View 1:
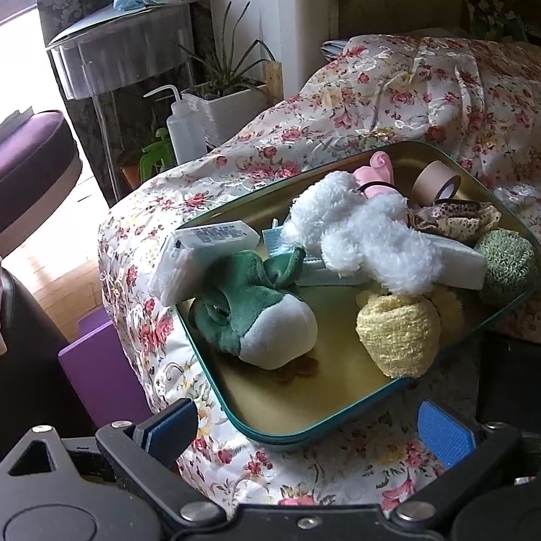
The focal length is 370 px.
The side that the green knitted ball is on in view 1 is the right.
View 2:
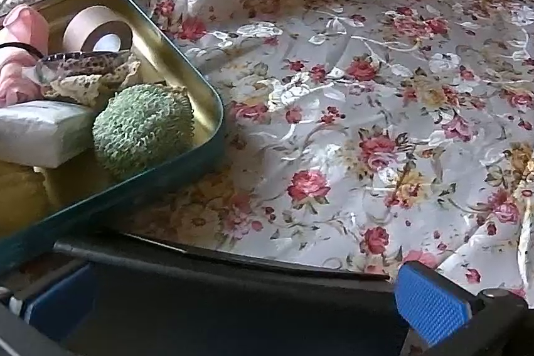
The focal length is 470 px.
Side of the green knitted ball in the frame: left.
